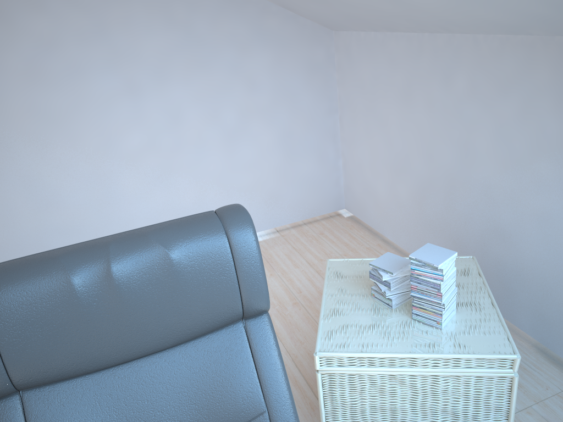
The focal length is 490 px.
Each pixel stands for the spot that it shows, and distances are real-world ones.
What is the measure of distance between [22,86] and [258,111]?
61.7 inches

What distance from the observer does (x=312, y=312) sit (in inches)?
117

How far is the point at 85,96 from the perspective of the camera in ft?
10.5

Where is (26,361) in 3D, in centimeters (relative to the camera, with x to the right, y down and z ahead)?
(-59, 35, 112)

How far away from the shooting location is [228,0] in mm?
3318

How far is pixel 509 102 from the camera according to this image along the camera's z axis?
2257 millimetres

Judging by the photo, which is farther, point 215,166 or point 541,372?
point 215,166

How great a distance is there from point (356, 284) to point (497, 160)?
95cm

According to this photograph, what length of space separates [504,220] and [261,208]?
196 cm

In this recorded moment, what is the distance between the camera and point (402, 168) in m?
3.24

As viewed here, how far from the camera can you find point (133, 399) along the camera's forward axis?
121 centimetres

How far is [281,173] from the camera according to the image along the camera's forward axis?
3.90 metres

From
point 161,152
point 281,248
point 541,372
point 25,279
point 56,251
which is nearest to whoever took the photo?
point 25,279

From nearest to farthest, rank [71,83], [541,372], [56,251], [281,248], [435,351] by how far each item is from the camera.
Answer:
[56,251], [435,351], [541,372], [71,83], [281,248]

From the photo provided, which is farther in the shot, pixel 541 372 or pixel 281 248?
pixel 281 248

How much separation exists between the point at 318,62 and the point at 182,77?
3.40 ft

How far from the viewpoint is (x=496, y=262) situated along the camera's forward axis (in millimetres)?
2603

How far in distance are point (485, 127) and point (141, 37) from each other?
7.22 feet

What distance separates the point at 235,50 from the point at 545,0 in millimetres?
2216

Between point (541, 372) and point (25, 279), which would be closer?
point (25, 279)

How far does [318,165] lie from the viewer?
13.1 feet

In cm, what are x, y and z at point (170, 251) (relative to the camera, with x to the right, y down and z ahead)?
(-28, 10, 121)

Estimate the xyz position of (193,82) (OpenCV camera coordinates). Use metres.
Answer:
(-0.61, -0.90, 3.41)
